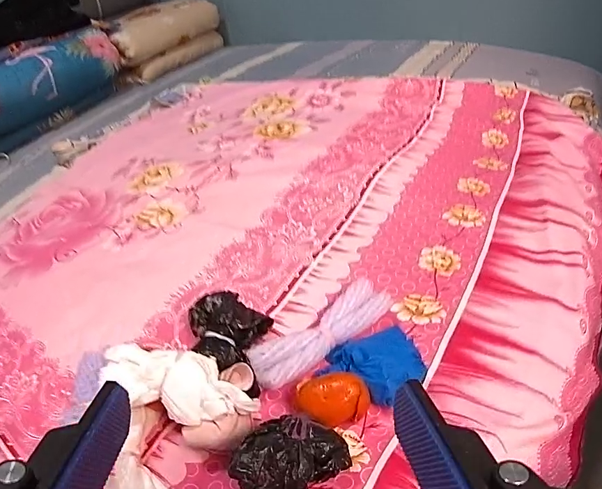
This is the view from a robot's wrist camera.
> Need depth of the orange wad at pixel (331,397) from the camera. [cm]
Seen from the camera, the orange wad at pixel (331,397) lies at a depth of 33.0 centimetres.
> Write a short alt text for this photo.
Gripper over assorted wads on a bed
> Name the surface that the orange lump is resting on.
A pink floral cloth
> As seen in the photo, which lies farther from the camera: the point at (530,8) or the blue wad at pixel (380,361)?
Comparing the blue wad at pixel (380,361) and the point at (530,8), the more distant object is the point at (530,8).
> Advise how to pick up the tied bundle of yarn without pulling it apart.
Grip it gently around the tied middle
